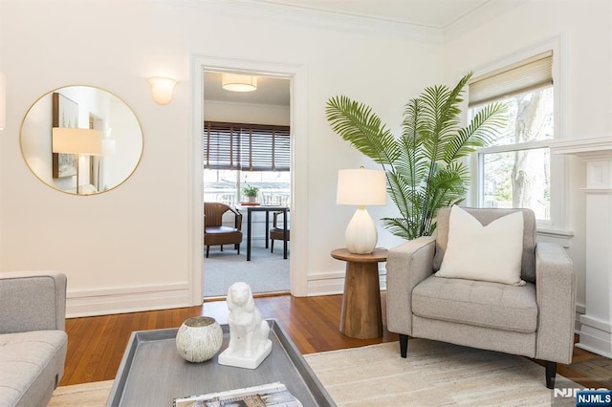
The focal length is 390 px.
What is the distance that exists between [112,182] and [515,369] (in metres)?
3.05

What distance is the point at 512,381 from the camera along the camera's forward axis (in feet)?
6.50

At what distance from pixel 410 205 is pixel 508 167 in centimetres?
90

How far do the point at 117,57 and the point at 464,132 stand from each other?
2879 millimetres

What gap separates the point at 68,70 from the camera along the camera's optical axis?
2945 millimetres

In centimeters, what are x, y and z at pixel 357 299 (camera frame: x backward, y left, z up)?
(-260, -35, -65)

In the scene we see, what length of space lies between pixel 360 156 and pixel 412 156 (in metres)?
0.55

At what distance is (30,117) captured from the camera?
9.37 feet

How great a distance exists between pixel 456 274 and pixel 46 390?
205 cm

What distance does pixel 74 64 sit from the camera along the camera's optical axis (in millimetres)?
2955

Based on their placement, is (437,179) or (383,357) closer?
(383,357)

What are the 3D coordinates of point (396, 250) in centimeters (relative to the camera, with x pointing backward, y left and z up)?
(-227, -53, -28)

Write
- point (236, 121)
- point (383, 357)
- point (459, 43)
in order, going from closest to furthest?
point (383, 357) < point (459, 43) < point (236, 121)

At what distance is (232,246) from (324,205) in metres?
3.32

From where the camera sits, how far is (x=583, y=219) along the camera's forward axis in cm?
263

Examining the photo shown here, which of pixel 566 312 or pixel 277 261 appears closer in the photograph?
pixel 566 312

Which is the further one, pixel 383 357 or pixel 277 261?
pixel 277 261

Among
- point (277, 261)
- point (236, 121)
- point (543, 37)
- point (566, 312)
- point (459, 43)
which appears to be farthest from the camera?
point (236, 121)

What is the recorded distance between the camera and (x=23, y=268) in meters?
2.90

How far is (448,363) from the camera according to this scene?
7.17 feet

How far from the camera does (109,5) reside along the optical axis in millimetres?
3016

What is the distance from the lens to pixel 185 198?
128 inches

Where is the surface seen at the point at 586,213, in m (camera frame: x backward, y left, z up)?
(-2.51, -1.82, -0.07)
